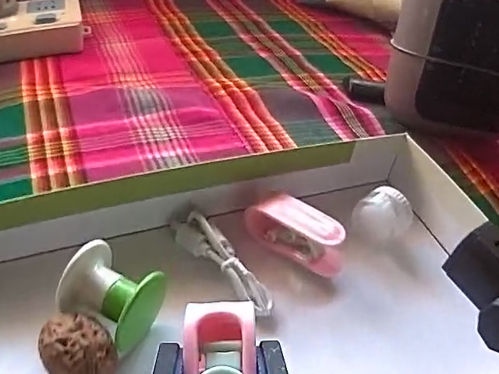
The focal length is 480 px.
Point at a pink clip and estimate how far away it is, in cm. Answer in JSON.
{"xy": [284, 223], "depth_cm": 21.2}
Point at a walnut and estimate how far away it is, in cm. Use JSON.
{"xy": [76, 346], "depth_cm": 15.8}
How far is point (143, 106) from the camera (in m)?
0.302
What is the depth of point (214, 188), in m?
0.225
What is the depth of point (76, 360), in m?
0.156
